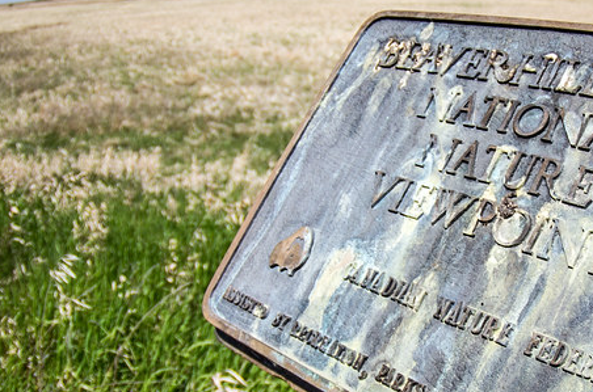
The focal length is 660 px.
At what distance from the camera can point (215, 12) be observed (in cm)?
3659

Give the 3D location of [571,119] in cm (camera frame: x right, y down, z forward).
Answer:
(72, -20, 163)

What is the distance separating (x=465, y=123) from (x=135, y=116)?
30.1 ft

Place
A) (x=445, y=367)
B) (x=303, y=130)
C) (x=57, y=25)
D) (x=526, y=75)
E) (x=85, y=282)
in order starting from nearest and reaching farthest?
(x=445, y=367) < (x=526, y=75) < (x=303, y=130) < (x=85, y=282) < (x=57, y=25)

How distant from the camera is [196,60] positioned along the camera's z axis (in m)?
16.7

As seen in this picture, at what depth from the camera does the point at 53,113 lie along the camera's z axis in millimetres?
10668

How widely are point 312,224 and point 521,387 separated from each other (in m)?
0.79

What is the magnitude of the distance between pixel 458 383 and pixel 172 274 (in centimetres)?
258

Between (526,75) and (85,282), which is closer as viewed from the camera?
(526,75)

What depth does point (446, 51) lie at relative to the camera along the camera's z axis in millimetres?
2018

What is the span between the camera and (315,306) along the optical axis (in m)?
1.77

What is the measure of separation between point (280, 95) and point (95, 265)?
8.44 metres

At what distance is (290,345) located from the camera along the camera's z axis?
5.76 ft

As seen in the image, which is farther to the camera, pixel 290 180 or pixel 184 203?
pixel 184 203

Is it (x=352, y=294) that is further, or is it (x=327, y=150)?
(x=327, y=150)

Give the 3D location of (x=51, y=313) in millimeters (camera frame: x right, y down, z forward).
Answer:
(-1194, 595, 3517)

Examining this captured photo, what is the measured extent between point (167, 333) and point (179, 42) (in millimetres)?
18584

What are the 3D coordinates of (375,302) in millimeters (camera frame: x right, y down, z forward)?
(207, 271, 1660)

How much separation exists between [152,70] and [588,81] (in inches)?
556

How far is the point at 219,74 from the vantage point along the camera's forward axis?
48.6ft

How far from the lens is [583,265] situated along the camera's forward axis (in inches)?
55.4

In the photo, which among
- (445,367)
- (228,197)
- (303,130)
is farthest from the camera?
(228,197)

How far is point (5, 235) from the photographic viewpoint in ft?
15.5
